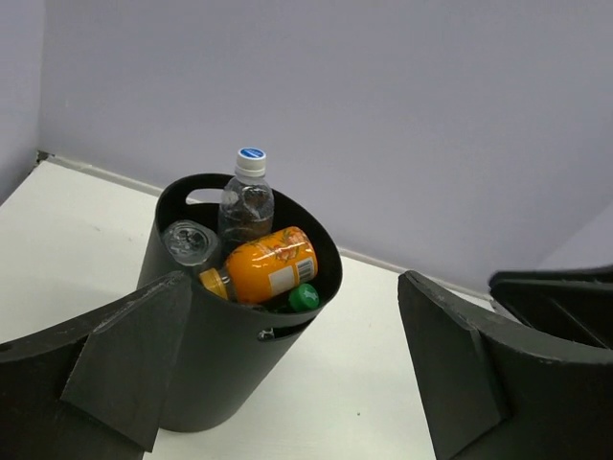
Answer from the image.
Along the approach vector, what's the offset from the TCP to the green cap at x=303, y=297? Give it in centimeters. A rough figure will do. Leave out the unit.
11

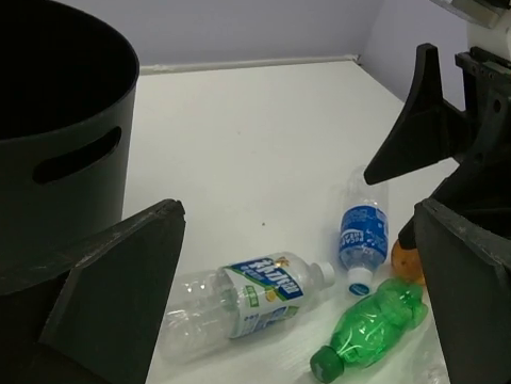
Along the approach vector, what's the offset from the TCP to the green bottle at x=377, y=321? Give it in centimeters. A rough figure will do. Leave out the unit.
6

